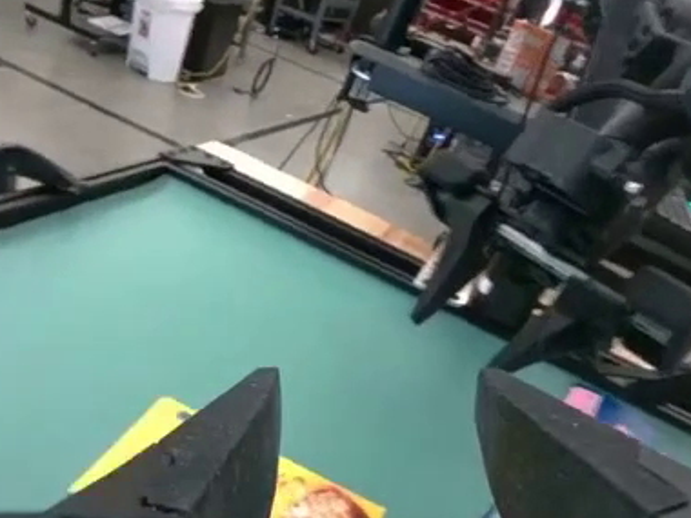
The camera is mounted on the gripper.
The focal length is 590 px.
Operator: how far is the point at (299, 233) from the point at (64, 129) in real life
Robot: 113.1 inches
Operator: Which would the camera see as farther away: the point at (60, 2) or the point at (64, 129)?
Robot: the point at (60, 2)
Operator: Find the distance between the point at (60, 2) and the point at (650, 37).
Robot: 203.6 inches
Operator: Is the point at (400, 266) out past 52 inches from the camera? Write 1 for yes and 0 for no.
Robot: 0
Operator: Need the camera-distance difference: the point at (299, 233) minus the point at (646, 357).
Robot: 10.6 inches
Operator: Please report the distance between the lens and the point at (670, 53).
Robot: 14.0 inches
